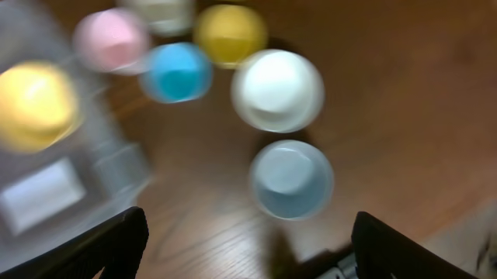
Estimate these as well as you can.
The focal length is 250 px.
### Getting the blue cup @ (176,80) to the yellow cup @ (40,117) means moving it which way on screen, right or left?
left

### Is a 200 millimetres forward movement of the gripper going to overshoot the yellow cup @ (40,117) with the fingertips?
no

